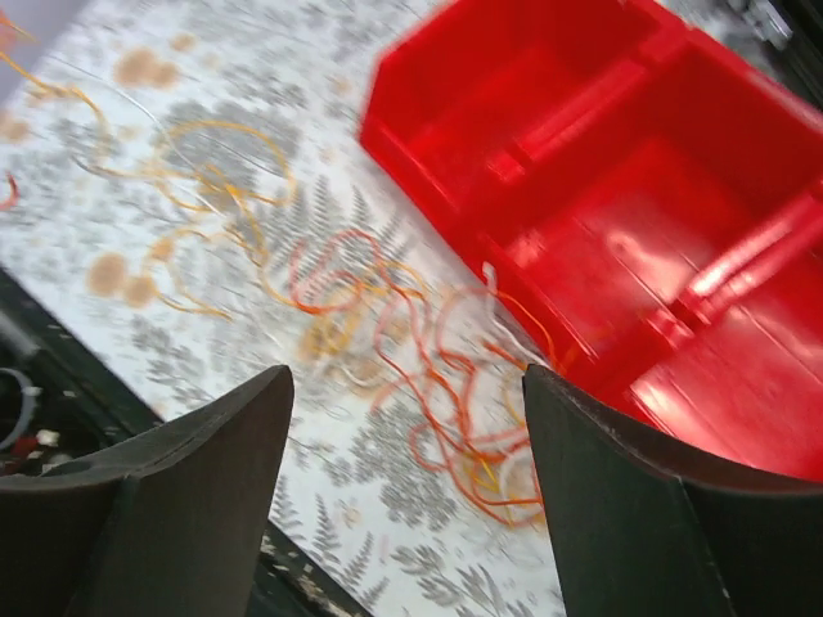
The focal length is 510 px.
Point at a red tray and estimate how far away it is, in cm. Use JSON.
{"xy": [593, 151], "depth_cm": 31.0}
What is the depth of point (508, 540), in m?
0.301
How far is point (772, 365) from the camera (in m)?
0.293
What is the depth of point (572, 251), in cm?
33.8
